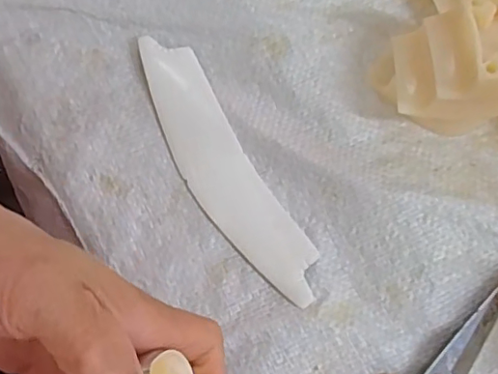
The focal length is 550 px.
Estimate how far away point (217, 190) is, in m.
0.28
